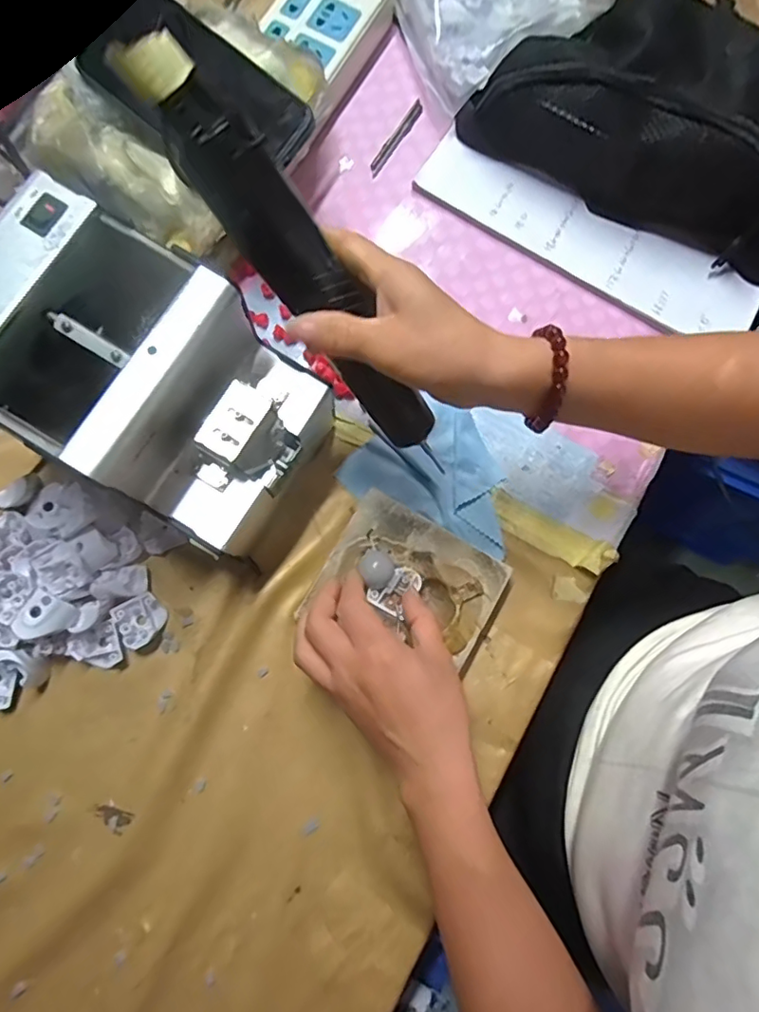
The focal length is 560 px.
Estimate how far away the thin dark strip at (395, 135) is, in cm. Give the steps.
Opposite edges: (421, 104), (371, 171)
Physical size parallel to the image plane ≈ 7.0 cm
Size in the image = √((421 - 371)² + (171 - 104)²) = 84 px
Depth = focal length · physical size / size in the image = 560 · 7.0 / 84 = 46.7 cm
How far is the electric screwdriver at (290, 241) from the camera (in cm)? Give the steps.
Opposite edges: (129, 43), (434, 428)
Physical size parallel to the image plane ≈ 26.4 cm
Size in the image = √((434 - 129)² + (428 - 43)²) = 491 px
Depth = focal length · physical size / size in the image = 560 · 26.4 / 491 = 30.1 cm
